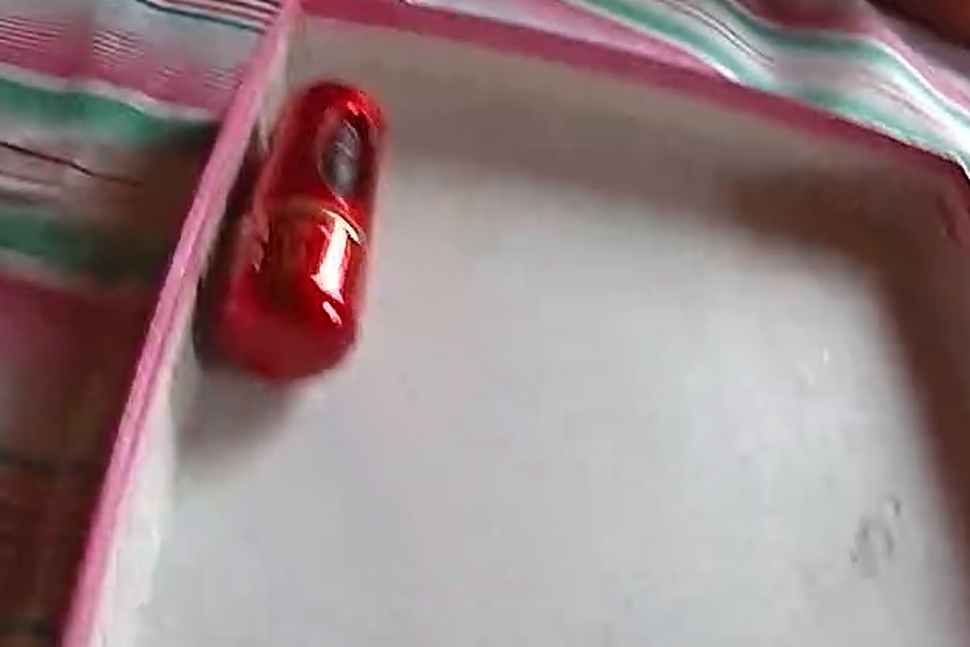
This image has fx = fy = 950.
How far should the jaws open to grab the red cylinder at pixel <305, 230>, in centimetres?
2.4 centimetres.
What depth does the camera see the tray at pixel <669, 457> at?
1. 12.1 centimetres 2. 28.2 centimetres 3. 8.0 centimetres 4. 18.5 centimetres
4. 18.5 centimetres
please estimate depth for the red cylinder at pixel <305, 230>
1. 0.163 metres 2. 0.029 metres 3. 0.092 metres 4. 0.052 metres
1. 0.163 metres
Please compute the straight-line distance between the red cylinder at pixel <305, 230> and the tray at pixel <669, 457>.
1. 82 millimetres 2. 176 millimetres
1. 82 millimetres
